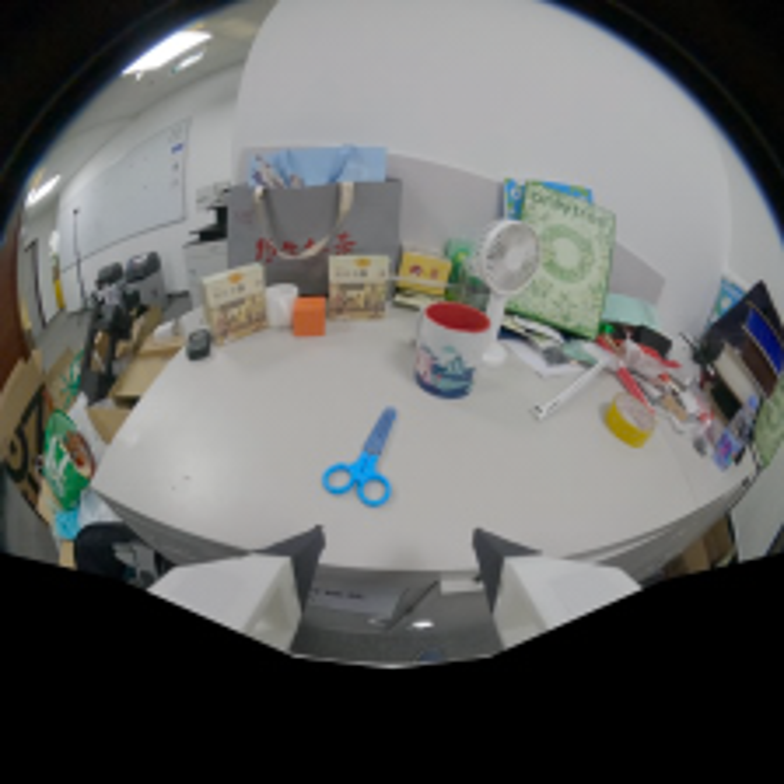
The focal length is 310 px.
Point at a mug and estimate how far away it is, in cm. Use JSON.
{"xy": [453, 337], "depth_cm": 32.2}
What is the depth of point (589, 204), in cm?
42.8
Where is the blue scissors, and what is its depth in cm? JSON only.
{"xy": [362, 470], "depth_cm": 27.9}
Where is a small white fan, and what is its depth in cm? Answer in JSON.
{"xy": [509, 253], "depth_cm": 35.3}
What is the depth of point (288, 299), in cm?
45.4
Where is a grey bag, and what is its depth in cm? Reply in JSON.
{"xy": [295, 232], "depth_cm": 44.7}
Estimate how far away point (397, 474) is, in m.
0.285
